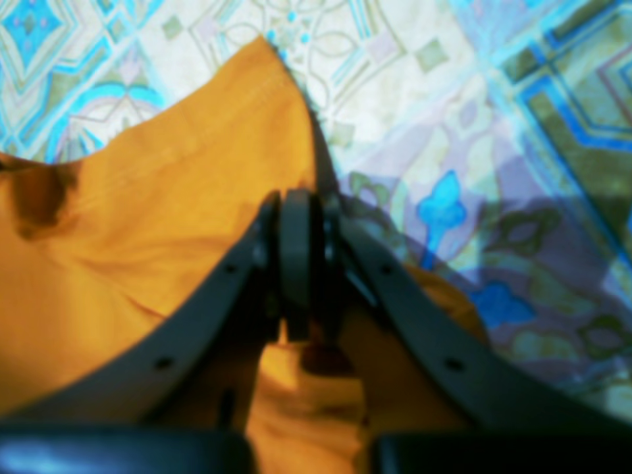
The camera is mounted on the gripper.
The camera depth at the surface at 492,193 is 9.8 cm.
Looking at the surface at 382,68 and the surface at 3,237, what sits nearer the lens is the surface at 382,68.
The camera is separated from the surface at 426,179 by 10.2 cm.
The surface at 517,118 has a depth from the camera of 9.4 cm.
The camera's distance to the surface at 624,337 comes out to 9.3 cm.
The surface at 528,52 sits 9.1 cm from the camera.
The segment joining the surface at 517,118 and the surface at 3,237 has a length of 21.0 cm.
